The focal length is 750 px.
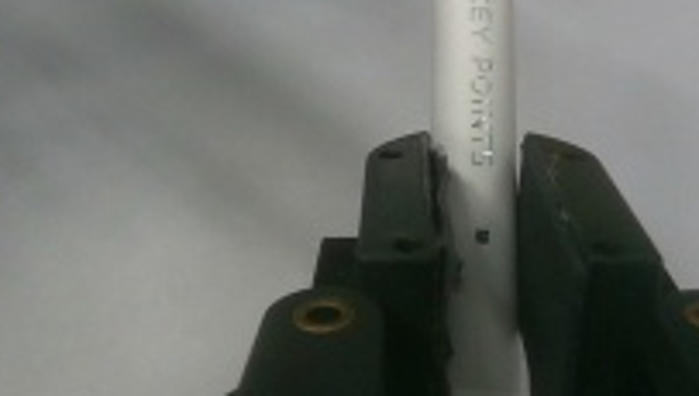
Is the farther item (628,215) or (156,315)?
(156,315)

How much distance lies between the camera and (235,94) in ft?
0.79

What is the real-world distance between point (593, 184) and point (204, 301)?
0.14 metres

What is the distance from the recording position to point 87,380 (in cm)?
19.6

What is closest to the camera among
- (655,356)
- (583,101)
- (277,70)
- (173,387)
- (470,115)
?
(655,356)

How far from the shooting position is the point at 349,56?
9.60 inches

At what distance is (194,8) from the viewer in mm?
266

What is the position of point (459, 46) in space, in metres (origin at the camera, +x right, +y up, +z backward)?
(0.014, 0.019, -0.090)

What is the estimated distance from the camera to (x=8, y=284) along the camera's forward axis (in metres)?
0.21

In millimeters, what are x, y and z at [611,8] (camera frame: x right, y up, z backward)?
(87, 63, -241)

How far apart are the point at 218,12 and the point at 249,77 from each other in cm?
3.5

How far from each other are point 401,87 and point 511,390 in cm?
15.9

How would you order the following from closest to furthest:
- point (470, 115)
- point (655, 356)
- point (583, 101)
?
point (655, 356) → point (470, 115) → point (583, 101)

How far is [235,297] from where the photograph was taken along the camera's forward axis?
0.20 m

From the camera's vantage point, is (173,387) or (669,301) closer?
(669,301)

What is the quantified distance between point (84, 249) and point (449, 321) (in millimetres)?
156

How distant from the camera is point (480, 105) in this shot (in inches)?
3.48

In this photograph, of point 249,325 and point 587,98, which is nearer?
point 249,325

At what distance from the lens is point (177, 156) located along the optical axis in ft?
0.76

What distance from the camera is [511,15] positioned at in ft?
0.30

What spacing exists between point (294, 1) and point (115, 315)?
12.2 centimetres

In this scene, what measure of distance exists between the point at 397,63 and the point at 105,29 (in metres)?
0.10

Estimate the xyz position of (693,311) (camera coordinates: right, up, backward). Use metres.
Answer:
(0.032, -0.011, -0.069)
